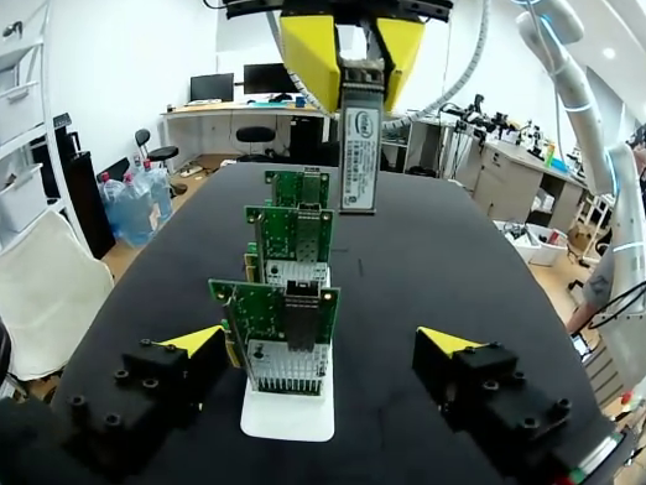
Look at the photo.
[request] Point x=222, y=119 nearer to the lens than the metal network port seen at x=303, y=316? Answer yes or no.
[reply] No.
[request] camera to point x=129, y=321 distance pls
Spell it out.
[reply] Twenty-four centimetres.
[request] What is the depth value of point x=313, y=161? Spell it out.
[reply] Two hundred thirty-seven centimetres.
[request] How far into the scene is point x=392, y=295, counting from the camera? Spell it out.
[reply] Thirty-two centimetres.
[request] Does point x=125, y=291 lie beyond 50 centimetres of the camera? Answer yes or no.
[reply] No.
